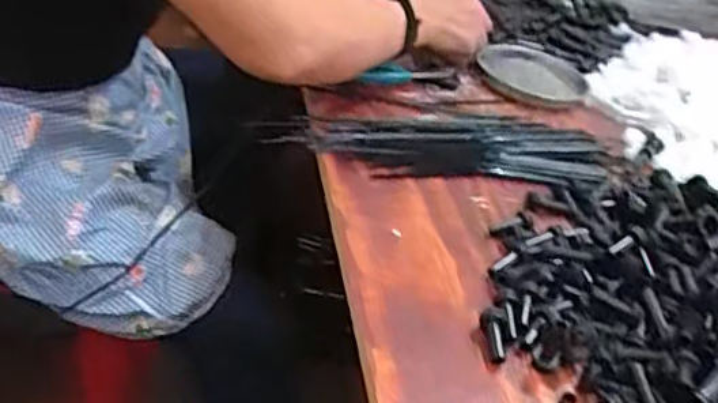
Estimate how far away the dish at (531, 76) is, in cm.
88.5
